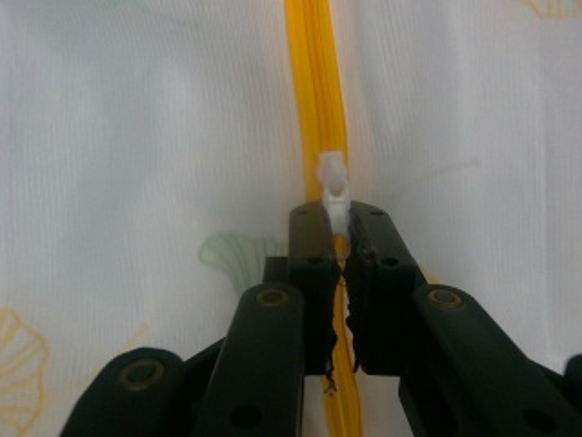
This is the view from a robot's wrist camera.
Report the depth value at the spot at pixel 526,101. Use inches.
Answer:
Approximately 5 inches.
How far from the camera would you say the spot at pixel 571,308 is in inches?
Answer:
Approximately 6 inches.
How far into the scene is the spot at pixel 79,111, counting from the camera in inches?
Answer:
Approximately 5 inches.
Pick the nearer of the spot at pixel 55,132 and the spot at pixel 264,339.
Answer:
The spot at pixel 264,339.
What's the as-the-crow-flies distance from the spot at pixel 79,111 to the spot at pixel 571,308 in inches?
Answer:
Approximately 7 inches.
